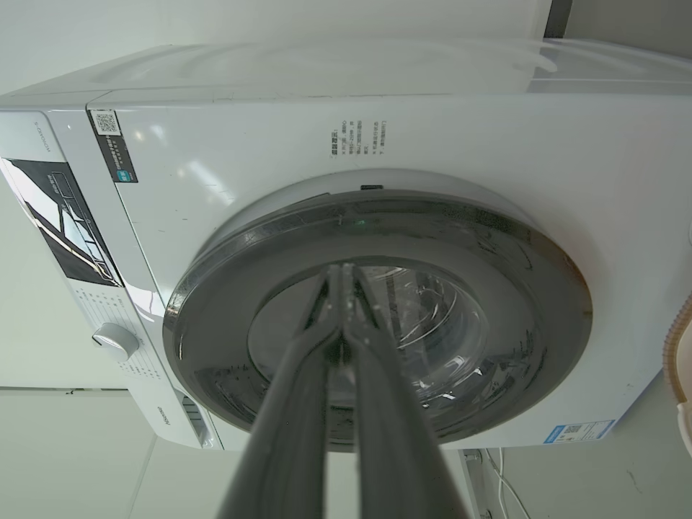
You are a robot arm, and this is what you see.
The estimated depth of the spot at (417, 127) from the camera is 12.1 inches.
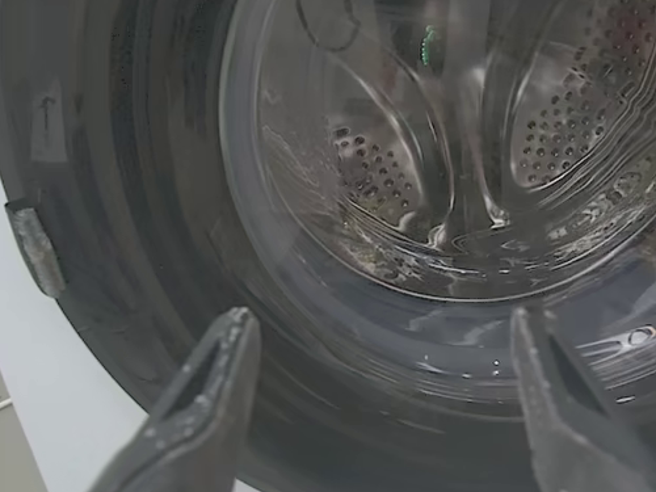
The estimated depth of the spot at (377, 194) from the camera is 15.7 inches.
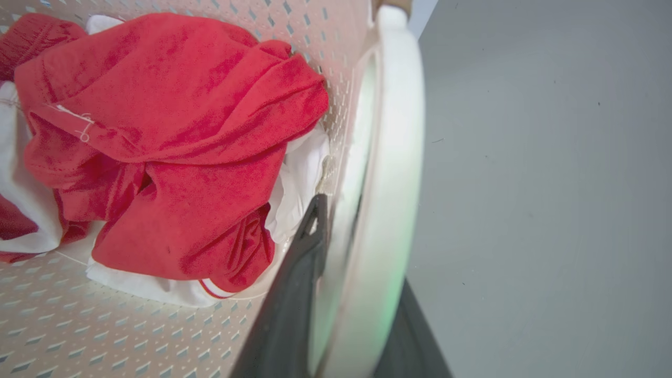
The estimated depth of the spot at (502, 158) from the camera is 17.1 inches.
